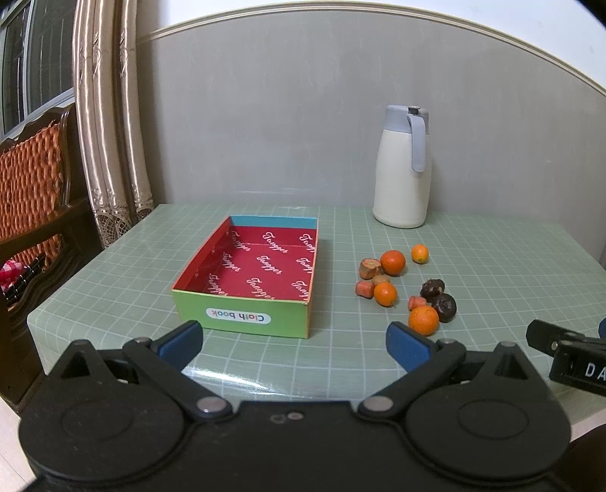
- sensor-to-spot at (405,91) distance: 23 in
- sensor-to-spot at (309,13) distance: 20 in
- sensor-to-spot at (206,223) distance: 25 in
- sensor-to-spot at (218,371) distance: 11 in
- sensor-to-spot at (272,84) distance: 24 in
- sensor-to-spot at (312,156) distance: 27 in
